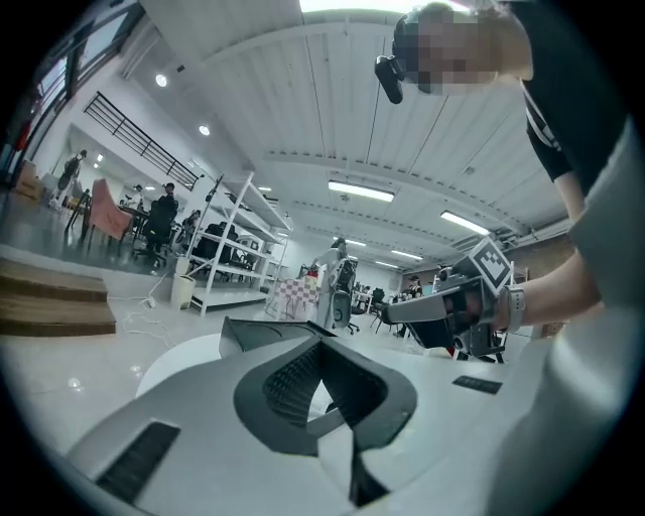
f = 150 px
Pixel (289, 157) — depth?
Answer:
approx. 2.52 m
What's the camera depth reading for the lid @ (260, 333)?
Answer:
approx. 0.29 m
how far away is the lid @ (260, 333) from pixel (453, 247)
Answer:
approx. 5.36 m
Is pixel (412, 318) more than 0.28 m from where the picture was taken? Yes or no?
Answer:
no
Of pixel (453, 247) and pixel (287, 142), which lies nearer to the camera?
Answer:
pixel (287, 142)
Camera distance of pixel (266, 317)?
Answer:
approx. 2.52 m
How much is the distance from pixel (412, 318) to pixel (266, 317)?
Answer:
approx. 2.81 m
